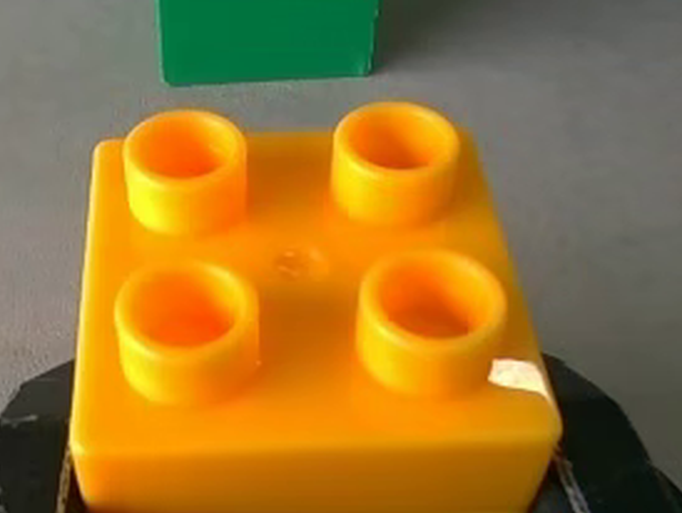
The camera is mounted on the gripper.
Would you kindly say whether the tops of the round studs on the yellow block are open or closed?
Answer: They are open.
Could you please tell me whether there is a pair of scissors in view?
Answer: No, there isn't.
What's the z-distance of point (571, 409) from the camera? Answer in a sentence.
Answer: Point (571, 409) is at a depth of 7.9 centimetres.
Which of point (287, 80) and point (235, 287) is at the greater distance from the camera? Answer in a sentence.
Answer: Checking point (287, 80) against point (235, 287), the farther from the camera turns out to be point (287, 80).
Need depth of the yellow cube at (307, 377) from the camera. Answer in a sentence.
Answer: The yellow cube at (307, 377) has a depth from the camera of 7.0 centimetres.
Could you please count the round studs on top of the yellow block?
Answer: There are four round studs on top of the yellow block.
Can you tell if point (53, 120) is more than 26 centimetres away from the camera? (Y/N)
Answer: N.
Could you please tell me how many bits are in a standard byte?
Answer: A standard byte has eight bits.
